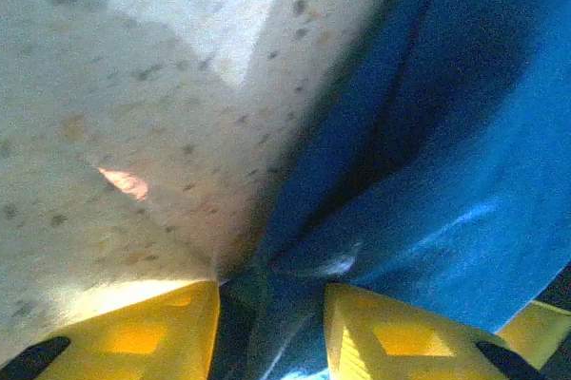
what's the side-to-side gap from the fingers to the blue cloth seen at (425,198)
33 millimeters right

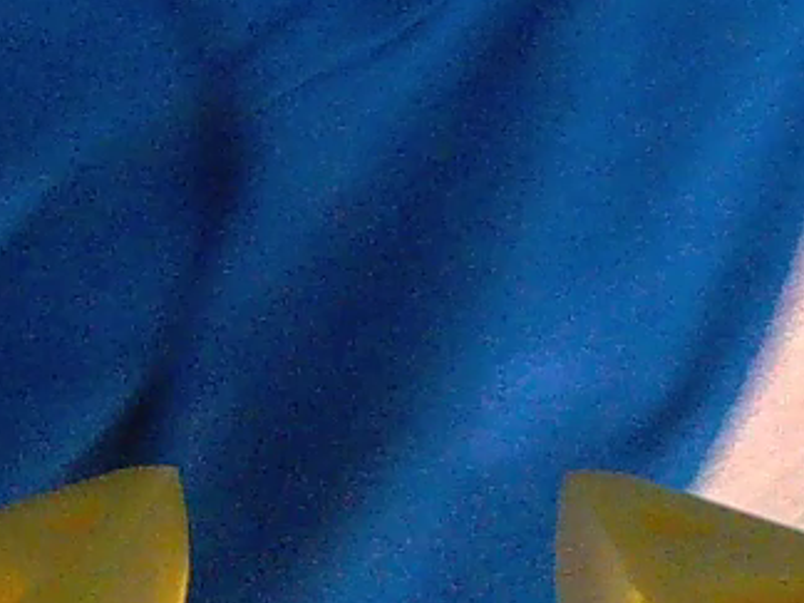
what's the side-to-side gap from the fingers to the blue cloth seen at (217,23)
19 millimeters left

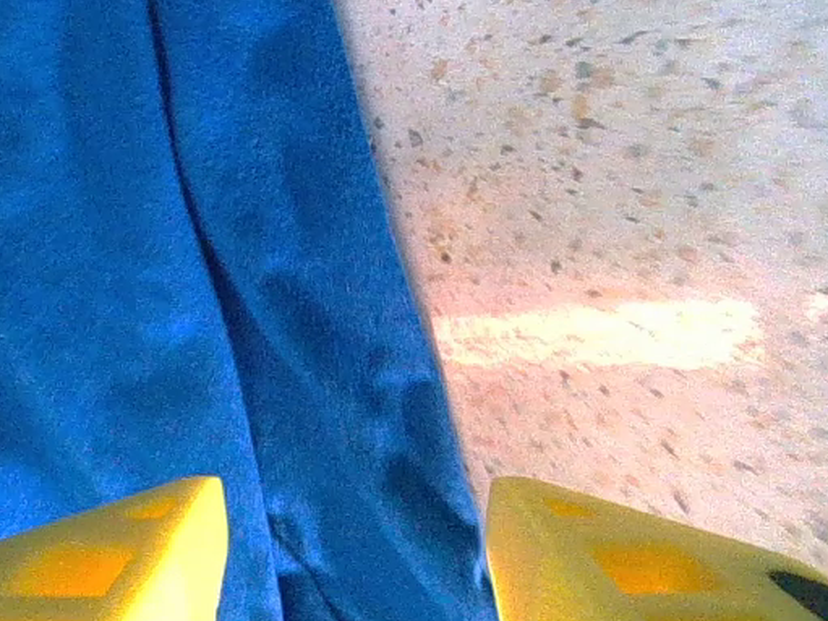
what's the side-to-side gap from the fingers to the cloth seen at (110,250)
58 millimeters left

